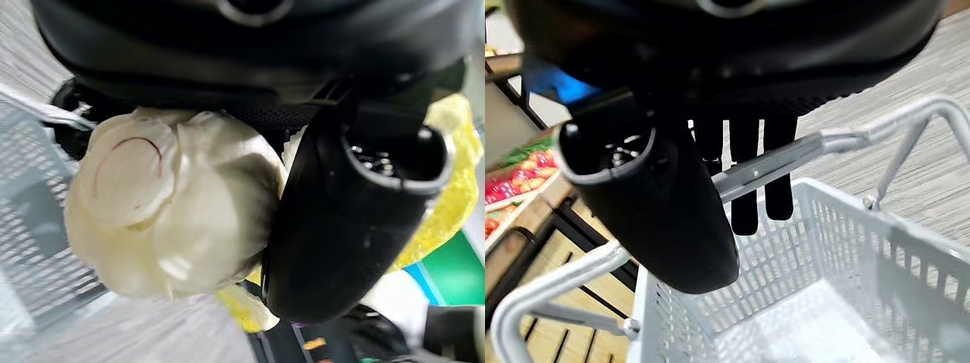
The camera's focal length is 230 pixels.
From the camera's viewpoint, the farther of the point at (328, 77) and the point at (149, 117) is the point at (149, 117).
For the point at (87, 259) versus the point at (331, 171), closer to the camera is the point at (331, 171).
The depth at the point at (134, 155) is 8.0 centimetres.
Relative to the camera, the point at (108, 93) sits at a depth of 6.7 centimetres.
